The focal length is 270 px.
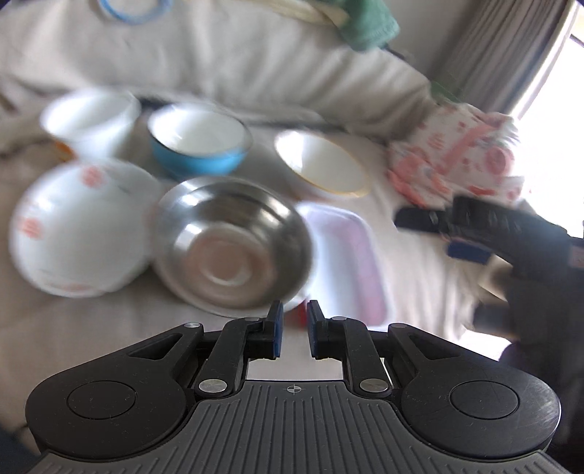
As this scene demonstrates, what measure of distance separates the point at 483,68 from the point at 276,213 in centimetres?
106.4

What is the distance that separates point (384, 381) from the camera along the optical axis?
6.1cm

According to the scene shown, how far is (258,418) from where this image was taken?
4.9 cm

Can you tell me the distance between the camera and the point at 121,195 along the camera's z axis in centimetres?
28.2

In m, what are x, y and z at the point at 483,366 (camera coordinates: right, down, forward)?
(0.055, 0.036, 0.058)

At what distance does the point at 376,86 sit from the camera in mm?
663

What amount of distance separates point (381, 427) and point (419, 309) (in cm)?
39.2

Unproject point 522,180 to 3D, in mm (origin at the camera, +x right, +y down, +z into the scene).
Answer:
(566, -150, 482)

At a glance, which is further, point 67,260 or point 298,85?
point 298,85

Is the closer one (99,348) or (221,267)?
(99,348)

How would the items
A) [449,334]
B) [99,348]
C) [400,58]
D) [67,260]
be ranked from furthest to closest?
[400,58] → [449,334] → [67,260] → [99,348]

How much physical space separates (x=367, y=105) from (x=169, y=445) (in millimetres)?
825

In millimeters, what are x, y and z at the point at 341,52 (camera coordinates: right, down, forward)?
(120, -472, 555)

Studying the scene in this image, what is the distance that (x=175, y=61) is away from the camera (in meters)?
0.43

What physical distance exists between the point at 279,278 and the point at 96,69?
1.778ft

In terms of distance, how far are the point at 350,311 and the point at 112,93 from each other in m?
0.47

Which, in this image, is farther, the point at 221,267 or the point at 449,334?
the point at 449,334

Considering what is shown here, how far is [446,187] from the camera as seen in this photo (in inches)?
21.88

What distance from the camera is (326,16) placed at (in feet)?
1.50

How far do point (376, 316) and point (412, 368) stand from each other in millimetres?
274

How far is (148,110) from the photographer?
1.406ft

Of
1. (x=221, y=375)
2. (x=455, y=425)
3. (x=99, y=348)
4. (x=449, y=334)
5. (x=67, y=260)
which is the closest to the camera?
(x=455, y=425)

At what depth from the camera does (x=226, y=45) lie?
0.45m
